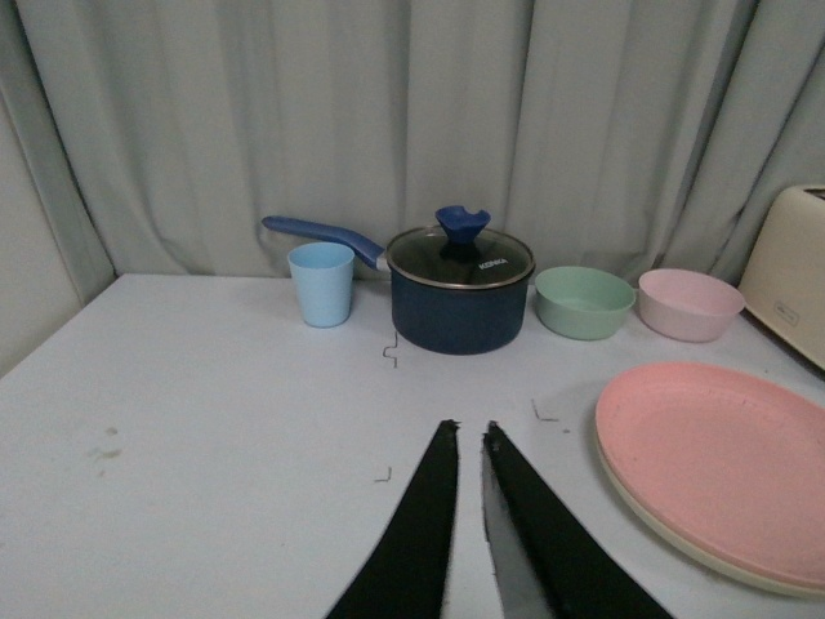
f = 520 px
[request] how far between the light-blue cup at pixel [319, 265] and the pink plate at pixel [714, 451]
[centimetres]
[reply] Measured point to point, the light-blue cup at pixel [319, 265] and the pink plate at pixel [714, 451] are 45.8 cm apart.
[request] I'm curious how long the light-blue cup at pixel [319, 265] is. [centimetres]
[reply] At full length, the light-blue cup at pixel [319, 265] measures close to 10.3 cm.
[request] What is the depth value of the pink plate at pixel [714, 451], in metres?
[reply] From the viewpoint of this photo, the pink plate at pixel [714, 451] is 0.438 m away.
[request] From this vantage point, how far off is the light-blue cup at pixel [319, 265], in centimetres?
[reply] The range from the camera to the light-blue cup at pixel [319, 265] is 63.1 cm.
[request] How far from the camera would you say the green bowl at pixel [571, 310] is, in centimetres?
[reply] The distance from the camera to the green bowl at pixel [571, 310] is 58.4 cm.
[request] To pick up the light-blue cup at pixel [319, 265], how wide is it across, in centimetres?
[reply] Measured across, the light-blue cup at pixel [319, 265] comes to 6.4 cm.
